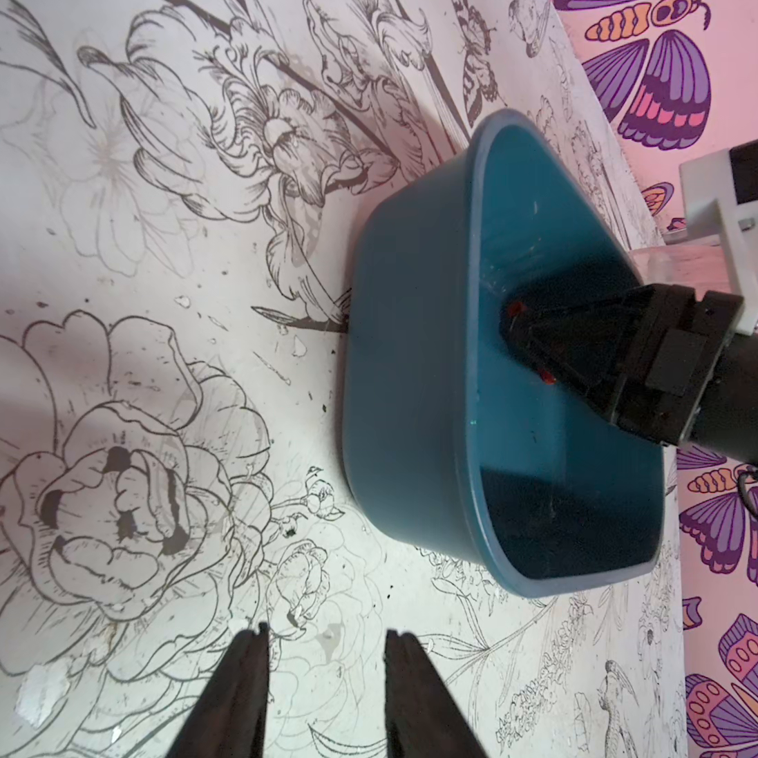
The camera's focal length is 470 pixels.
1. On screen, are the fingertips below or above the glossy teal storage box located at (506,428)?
Below
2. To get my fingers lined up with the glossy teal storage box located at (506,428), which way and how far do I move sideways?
Right by 10.9 centimeters
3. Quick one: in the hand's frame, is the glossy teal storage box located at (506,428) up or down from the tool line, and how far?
Down by 5.8 centimeters
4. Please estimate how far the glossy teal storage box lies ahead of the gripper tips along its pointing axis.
~18.2 centimeters
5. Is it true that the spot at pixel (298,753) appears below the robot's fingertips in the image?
Yes
